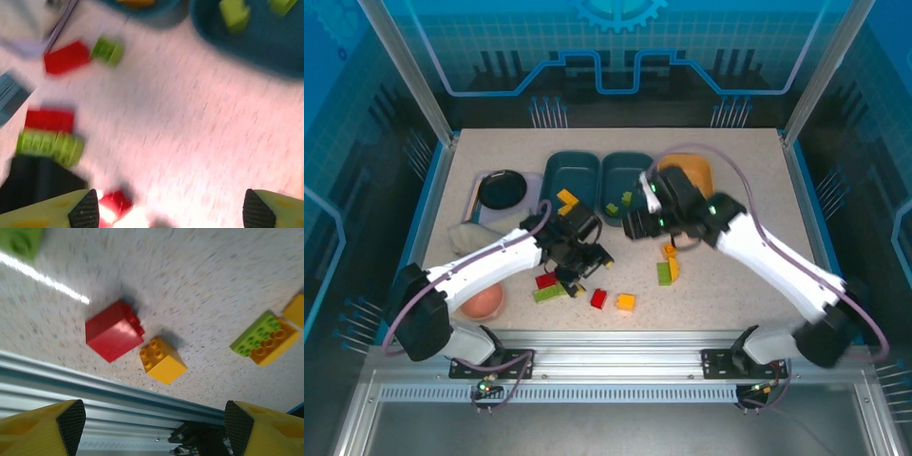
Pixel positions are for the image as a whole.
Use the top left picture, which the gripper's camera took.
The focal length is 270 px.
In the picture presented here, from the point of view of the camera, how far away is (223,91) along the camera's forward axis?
311mm

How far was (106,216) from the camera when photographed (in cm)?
30.9

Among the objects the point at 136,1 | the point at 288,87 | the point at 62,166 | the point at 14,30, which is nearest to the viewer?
the point at 62,166

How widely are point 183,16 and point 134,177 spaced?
0.208 metres

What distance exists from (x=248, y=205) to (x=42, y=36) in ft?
1.255

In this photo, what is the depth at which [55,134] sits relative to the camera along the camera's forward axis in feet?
1.188

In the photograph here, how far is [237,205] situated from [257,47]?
181mm

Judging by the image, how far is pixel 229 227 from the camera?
0.290m

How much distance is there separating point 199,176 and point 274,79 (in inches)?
5.54

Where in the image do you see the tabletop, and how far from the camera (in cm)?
(220, 122), 30.7 cm

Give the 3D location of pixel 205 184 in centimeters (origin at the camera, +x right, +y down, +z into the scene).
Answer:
(6.2, 8.0, 30.4)

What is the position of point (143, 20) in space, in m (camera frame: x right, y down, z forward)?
(-0.009, -0.105, 0.295)

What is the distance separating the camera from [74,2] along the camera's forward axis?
15.47 inches

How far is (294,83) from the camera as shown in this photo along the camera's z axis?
0.936ft

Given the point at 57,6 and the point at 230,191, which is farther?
the point at 57,6

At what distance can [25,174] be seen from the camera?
0.159 meters

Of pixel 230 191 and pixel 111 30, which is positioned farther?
pixel 111 30

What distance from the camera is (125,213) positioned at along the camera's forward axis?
319mm
